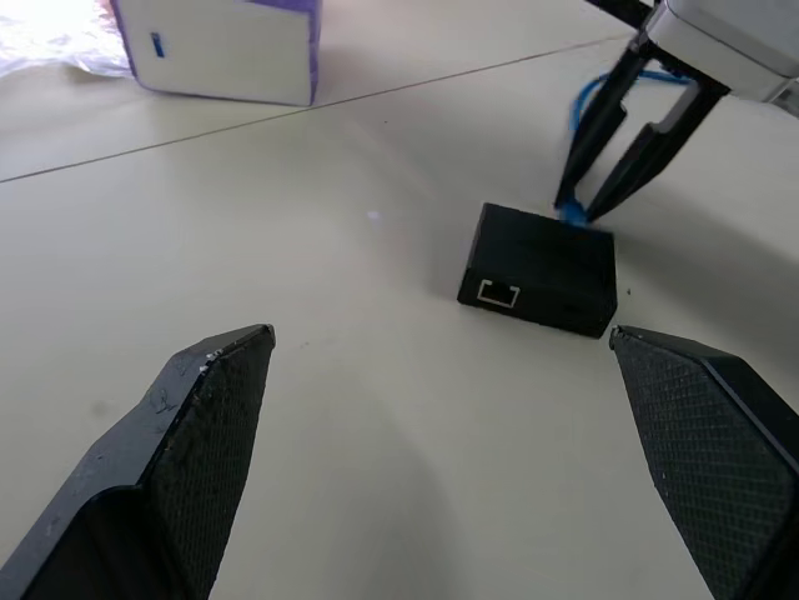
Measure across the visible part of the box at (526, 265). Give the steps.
Real span ≈ 5.4 cm
Opposite edges: (471, 252), (615, 288)
Apparent span = √((615 - 471)² + (288 - 252)²) = 148 px
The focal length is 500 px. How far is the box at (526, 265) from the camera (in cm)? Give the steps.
Depth = focal length · real span / apparent span = 500 · 5.4 / 148 = 18.2 cm
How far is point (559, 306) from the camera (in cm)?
17.9
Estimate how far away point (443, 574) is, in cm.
11.5
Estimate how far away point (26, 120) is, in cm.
21.7
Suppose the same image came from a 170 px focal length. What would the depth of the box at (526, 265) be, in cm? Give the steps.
Depth = focal length · real span / apparent span = 170 · 5.4 / 148 = 6.2 cm
